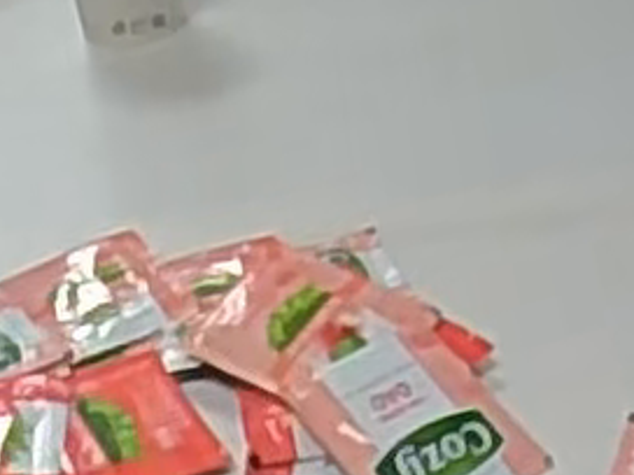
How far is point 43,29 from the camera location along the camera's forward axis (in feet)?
2.719

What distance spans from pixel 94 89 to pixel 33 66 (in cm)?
3.5

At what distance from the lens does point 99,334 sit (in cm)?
61.8

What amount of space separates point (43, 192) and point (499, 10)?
250 millimetres

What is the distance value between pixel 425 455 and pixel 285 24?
0.322m

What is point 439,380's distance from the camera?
585 mm

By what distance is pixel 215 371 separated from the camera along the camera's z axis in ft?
1.960

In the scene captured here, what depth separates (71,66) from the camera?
0.811 metres

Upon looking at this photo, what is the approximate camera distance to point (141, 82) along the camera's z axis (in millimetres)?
801

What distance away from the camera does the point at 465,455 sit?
56.4 centimetres

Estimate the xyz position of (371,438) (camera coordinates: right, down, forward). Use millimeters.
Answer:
(19, 69, 563)

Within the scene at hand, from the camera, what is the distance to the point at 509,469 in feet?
1.843

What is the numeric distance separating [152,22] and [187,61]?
0.031 m

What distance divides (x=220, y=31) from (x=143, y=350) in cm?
26.1

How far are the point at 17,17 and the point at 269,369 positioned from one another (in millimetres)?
325

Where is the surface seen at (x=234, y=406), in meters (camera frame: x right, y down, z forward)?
(-0.029, 0.060, 0.586)

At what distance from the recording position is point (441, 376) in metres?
0.586

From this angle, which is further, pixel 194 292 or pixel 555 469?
pixel 194 292

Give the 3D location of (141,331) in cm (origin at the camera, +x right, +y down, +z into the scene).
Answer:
(-6.6, 3.5, 61.6)
